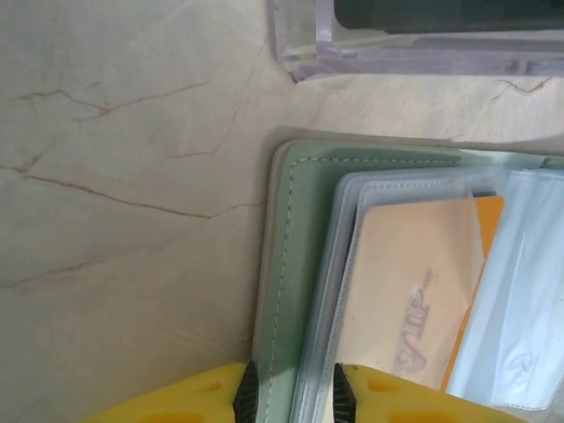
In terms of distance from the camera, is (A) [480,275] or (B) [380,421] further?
(A) [480,275]

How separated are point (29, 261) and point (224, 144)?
36 millimetres

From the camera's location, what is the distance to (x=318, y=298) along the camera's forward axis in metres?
0.096

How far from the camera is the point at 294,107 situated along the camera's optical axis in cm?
8.2

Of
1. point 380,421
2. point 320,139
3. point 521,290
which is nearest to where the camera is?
point 380,421

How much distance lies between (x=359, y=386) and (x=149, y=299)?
42 millimetres

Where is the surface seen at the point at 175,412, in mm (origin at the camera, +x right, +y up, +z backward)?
(-17, -33, -68)

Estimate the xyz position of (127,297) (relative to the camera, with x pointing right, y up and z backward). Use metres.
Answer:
(-0.027, -0.015, -0.075)

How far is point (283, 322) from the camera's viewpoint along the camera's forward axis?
0.095 meters

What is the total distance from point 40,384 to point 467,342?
12.8 cm

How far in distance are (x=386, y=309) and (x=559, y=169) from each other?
9.0cm

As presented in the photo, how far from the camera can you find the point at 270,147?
0.268ft

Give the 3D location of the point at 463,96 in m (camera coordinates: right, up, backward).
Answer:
(0.047, 0.030, -0.109)

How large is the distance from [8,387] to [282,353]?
0.177 ft

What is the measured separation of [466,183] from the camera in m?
0.110

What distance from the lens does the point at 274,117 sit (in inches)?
3.15

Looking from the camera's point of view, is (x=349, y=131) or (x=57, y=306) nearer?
(x=57, y=306)

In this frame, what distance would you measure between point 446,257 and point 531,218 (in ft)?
0.149

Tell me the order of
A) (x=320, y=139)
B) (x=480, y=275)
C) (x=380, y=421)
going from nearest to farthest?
(x=380, y=421), (x=320, y=139), (x=480, y=275)

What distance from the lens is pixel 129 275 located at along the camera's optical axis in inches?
2.92

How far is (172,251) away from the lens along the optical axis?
0.077 metres

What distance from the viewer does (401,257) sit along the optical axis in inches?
4.08
